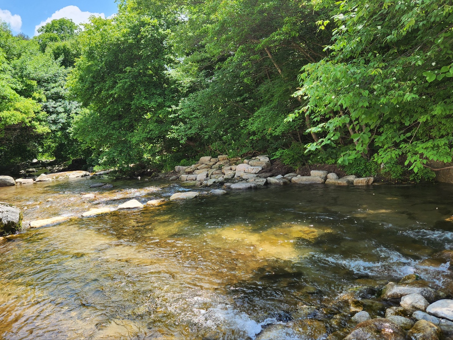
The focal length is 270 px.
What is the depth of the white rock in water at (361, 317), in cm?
302.7
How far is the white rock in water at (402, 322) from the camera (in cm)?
284.6
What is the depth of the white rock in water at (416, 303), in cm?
309.6
